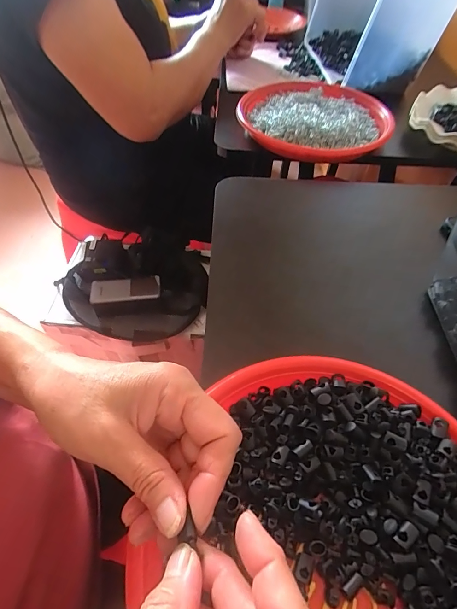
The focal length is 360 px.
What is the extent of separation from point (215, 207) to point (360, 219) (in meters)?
0.180

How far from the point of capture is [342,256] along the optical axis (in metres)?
0.417

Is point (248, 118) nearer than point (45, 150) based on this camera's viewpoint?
Yes

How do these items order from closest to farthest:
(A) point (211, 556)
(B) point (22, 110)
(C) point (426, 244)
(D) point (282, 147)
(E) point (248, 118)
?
(A) point (211, 556) → (C) point (426, 244) → (D) point (282, 147) → (E) point (248, 118) → (B) point (22, 110)

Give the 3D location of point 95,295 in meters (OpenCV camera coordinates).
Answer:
(-0.248, -0.018, 0.668)

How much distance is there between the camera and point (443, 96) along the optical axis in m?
0.599

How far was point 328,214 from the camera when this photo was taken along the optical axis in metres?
0.444

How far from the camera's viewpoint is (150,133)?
586 millimetres

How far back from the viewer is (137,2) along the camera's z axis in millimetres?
592

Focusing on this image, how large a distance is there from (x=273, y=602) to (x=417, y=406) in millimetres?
188

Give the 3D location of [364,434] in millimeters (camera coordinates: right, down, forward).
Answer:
(96, 91, 252)

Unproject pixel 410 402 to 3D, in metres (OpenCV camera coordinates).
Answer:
(0.137, 0.074, 0.272)

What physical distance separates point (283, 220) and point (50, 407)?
34.5 centimetres

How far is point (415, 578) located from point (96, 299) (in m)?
0.602

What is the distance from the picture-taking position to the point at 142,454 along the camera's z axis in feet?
0.582

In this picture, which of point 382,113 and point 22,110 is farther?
point 22,110

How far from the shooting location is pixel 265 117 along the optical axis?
0.565 meters

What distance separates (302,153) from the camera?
0.518 metres

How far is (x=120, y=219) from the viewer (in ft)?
2.445

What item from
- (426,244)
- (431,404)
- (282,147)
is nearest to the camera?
(431,404)

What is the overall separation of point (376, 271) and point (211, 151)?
0.317 m

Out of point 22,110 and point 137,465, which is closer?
point 137,465

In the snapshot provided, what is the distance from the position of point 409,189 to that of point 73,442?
0.487 metres
